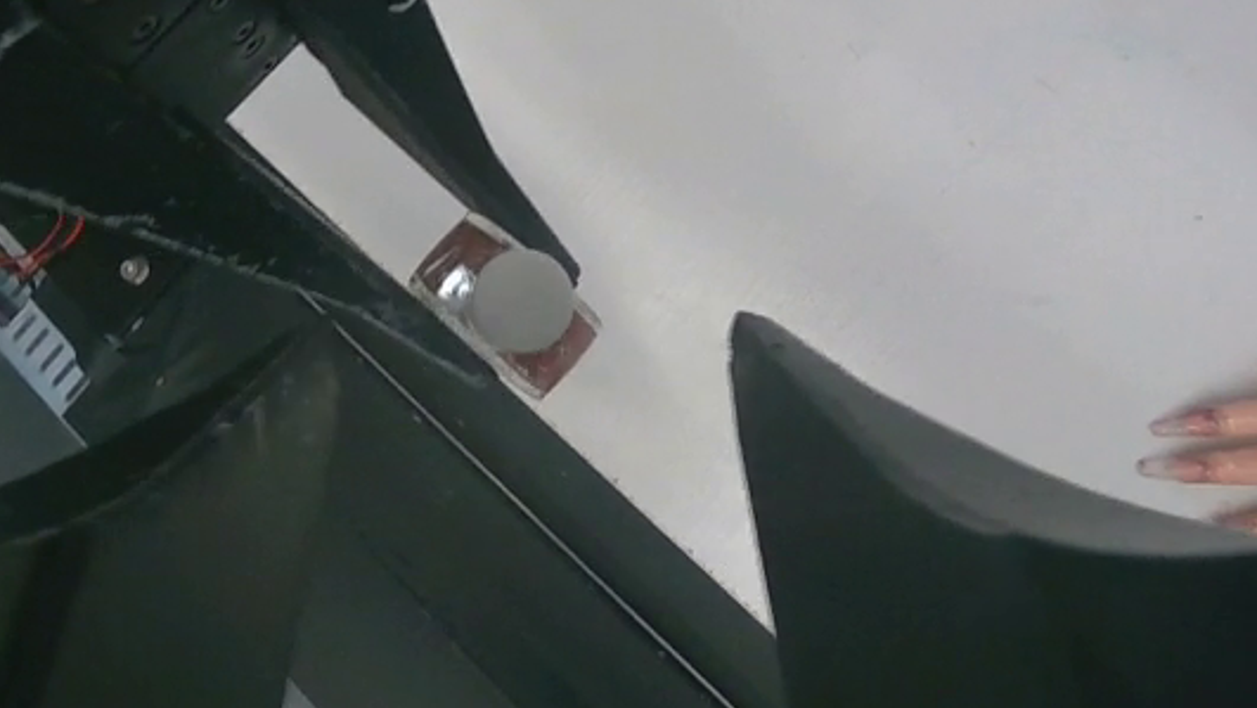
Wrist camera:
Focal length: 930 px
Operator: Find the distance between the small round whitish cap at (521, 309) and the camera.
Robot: Roughly 169 millimeters from the viewpoint.
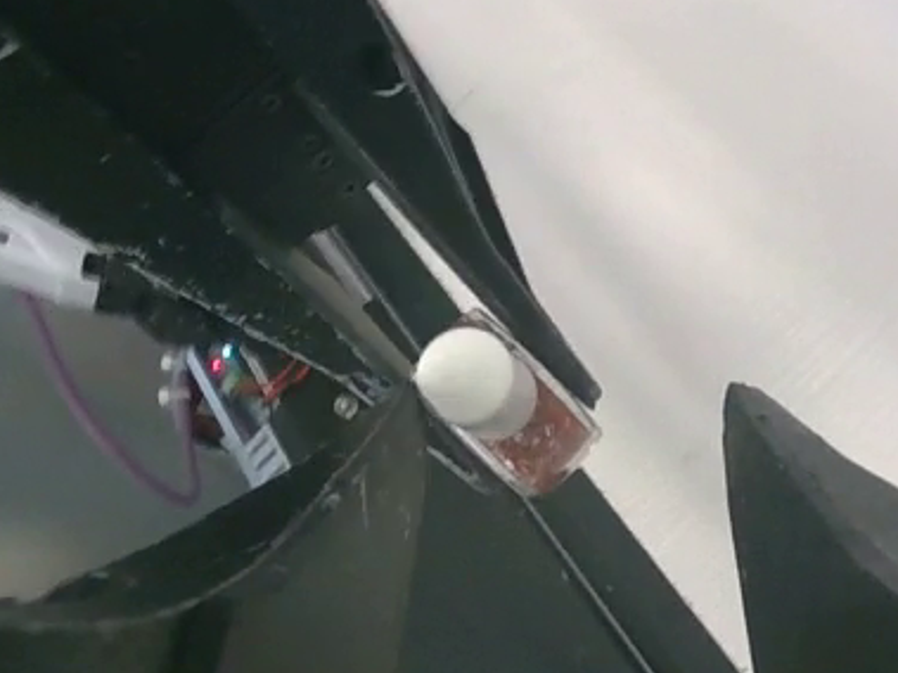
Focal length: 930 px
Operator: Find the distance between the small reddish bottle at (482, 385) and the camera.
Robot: Roughly 168 millimeters from the viewpoint.
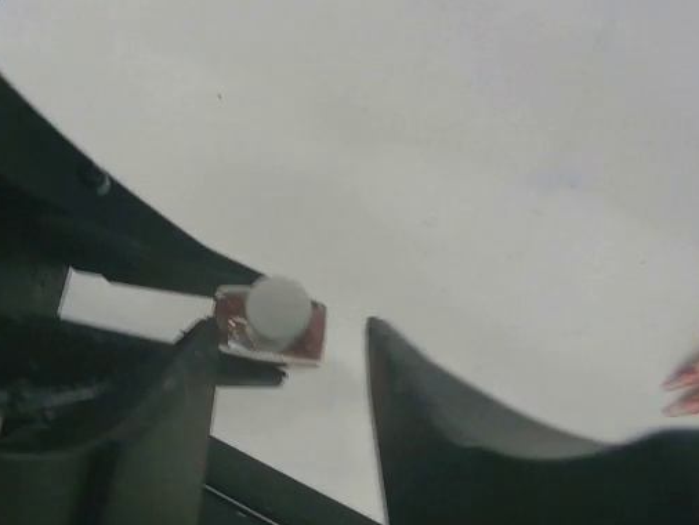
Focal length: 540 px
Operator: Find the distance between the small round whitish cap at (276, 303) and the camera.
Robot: Roughly 157 millimeters from the viewpoint.
